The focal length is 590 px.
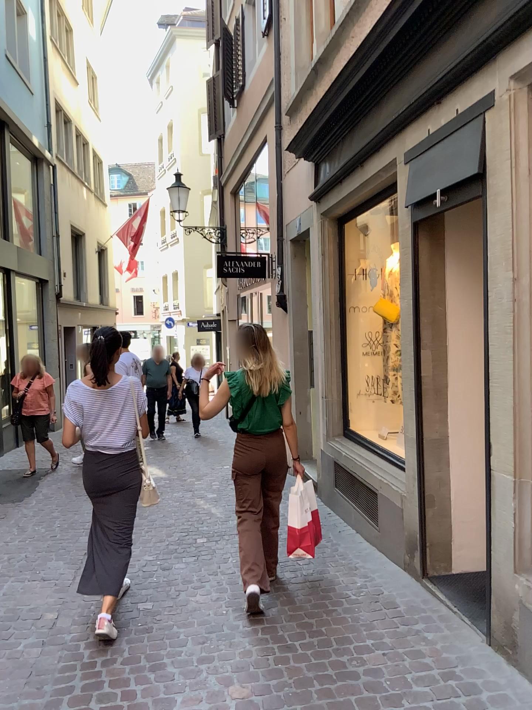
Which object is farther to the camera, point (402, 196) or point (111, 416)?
point (402, 196)

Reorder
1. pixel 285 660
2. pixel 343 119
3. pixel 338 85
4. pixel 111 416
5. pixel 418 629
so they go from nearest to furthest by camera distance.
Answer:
pixel 285 660 → pixel 418 629 → pixel 111 416 → pixel 338 85 → pixel 343 119

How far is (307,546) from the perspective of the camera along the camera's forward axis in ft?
12.0

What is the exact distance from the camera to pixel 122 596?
3.50 m

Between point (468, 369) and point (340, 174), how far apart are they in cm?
196

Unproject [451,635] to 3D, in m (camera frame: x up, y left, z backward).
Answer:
(-1.36, -0.89, -2.86)

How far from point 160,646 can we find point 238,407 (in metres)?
1.31

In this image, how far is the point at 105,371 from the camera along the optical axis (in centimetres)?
321

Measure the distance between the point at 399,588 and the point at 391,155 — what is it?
2.59 meters

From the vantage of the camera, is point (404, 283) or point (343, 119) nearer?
point (404, 283)

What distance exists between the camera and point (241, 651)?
9.37 ft

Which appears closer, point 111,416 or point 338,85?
point 111,416

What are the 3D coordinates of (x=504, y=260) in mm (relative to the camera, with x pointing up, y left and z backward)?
(392, -1009, -2512)

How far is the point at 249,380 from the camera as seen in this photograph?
11.3 ft

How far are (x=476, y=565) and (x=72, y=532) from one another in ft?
10.2

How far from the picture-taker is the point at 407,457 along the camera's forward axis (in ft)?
12.1

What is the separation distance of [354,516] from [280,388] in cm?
178

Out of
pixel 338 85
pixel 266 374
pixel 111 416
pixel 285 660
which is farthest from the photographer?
pixel 338 85

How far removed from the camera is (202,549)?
4.35 meters

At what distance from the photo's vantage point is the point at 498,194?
252cm

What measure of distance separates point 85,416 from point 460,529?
229cm

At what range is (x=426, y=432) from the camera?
3.59m

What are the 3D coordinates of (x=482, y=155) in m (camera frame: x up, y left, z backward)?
(0.89, -0.97, -2.66)
